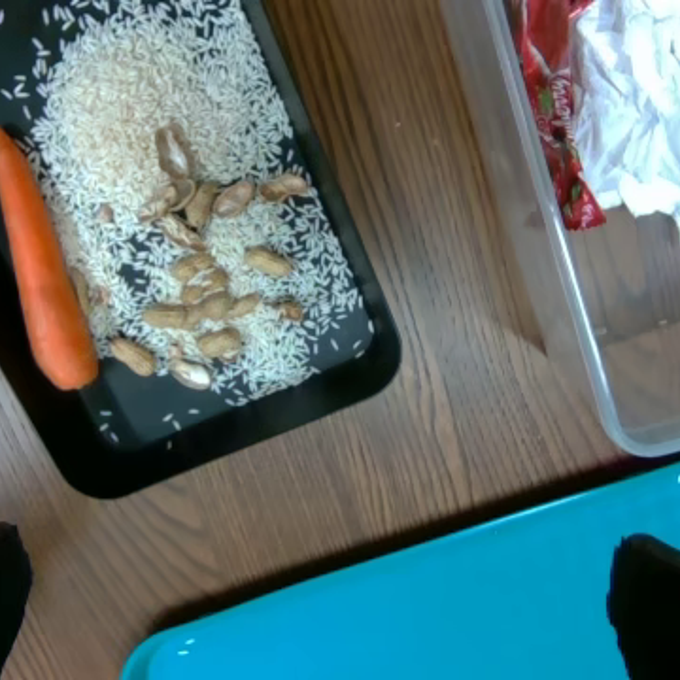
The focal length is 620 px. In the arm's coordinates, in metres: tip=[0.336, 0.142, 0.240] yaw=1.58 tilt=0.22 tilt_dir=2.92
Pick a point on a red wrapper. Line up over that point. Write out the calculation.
Red wrapper: at (535, 40)
Where the gripper would land: (298, 298)
Offset right in the image: about 0.106 m
Offset up in the image: about 0.123 m
Image right, in the arm's axes = (cos(yaw), sin(yaw)) = (cos(1.58), sin(1.58)) = (-0.009, 1.000)
Image up, in the arm's axes = (-sin(yaw), cos(yaw)) = (-1.000, -0.009)
Move = offset right * image right + offset up * image up = 0.106 * (-0.009, 1.000) + 0.123 * (-1.000, -0.009) = (-0.124, 0.105) m
Goal = tip + move = (0.336, 0.142) + (-0.124, 0.105) = (0.212, 0.247) m
Distance to move = sqrt((-0.124)^2 + 0.105^2) = 0.162 m
Lined up before the move (within 0.02 m)? 0.162 >= 0.02, so no
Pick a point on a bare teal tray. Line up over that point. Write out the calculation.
Bare teal tray: at (476, 605)
Where the gripper would land: (298, 298)
Offset right in the image: about 0.111 m
Offset up in the image: about -0.196 m
Image right, in the arm's axes = (cos(yaw), sin(yaw)) = (cos(1.58), sin(1.58)) = (-0.009, 1.000)
Image up, in the arm's axes = (-sin(yaw), cos(yaw)) = (-1.000, -0.009)
Move = offset right * image right + offset up * image up = 0.111 * (-0.009, 1.000) + (-0.196) * (-1.000, -0.009) = (0.195, 0.113) m
Goal = tip + move = (0.336, 0.142) + (0.195, 0.113) = (0.531, 0.255) m
Distance to move = sqrt(0.195^2 + 0.113^2) = 0.225 m
Lined up before the move (within 0.02 m)? 0.225 >= 0.02, so no
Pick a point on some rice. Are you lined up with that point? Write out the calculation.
Rice: at (161, 65)
Where the gripper would land: (298, 298)
Offset right in the image: about -0.067 m
Offset up in the image: about 0.116 m
Image right, in the arm's axes = (cos(yaw), sin(yaw)) = (cos(1.58), sin(1.58)) = (-0.009, 1.000)
Image up, in the arm's axes = (-sin(yaw), cos(yaw)) = (-1.000, -0.009)
Move = offset right * image right + offset up * image up = -0.067 * (-0.009, 1.000) + 0.116 * (-1.000, -0.009) = (-0.115, -0.068) m
Goal = tip + move = (0.336, 0.142) + (-0.115, -0.068) = (0.221, 0.074) m
Distance to move = sqrt((-0.115)^2 + (-0.068)^2) = 0.134 m
Lined up (within 0.02 m)? 0.134 >= 0.02, so no
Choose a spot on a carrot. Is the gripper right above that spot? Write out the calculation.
Carrot: at (57, 327)
Where the gripper would land: (298, 298)
Offset right in the image: about -0.122 m
Offset up in the image: about -0.012 m
Image right, in the arm's axes = (cos(yaw), sin(yaw)) = (cos(1.58), sin(1.58)) = (-0.009, 1.000)
Image up, in the arm's axes = (-sin(yaw), cos(yaw)) = (-1.000, -0.009)
Move = offset right * image right + offset up * image up = -0.122 * (-0.009, 1.000) + (-0.012) * (-1.000, -0.009) = (0.013, -0.122) m
Goal = tip + move = (0.336, 0.142) + (0.013, -0.122) = (0.349, 0.020) m
Distance to move = sqrt(0.013^2 + (-0.122)^2) = 0.123 m
Lined up (within 0.02 m)? 0.123 >= 0.02, so no
